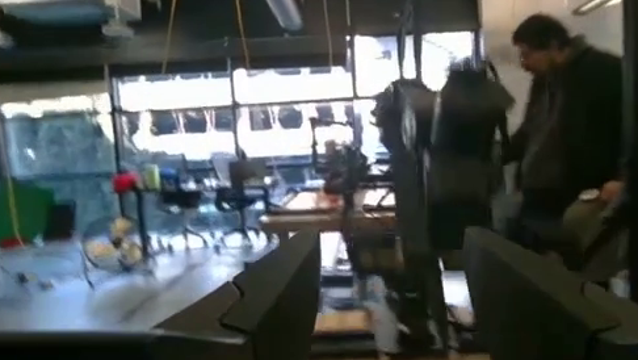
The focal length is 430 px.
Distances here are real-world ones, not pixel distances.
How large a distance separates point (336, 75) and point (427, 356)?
402.4cm

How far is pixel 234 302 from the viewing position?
0.068 metres

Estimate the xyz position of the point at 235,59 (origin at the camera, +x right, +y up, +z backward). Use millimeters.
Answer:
(-866, 1266, -4549)

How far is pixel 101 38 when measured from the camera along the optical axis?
465.4 centimetres

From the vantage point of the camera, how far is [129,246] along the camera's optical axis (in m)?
4.226

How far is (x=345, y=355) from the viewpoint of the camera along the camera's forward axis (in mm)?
694

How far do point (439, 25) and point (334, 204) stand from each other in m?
2.885

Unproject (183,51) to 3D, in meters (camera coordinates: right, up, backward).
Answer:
(-1.422, 1.353, -4.598)

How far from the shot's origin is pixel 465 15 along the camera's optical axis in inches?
164.71

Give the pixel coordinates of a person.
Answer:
[563, 132]

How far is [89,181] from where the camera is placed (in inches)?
187.22

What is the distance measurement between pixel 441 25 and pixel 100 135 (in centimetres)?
379.0

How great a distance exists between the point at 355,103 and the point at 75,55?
3014mm

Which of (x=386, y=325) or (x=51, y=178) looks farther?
(x=51, y=178)

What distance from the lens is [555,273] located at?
7.4cm

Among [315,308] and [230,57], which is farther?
[230,57]

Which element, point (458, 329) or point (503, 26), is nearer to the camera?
point (458, 329)

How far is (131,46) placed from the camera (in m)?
4.643
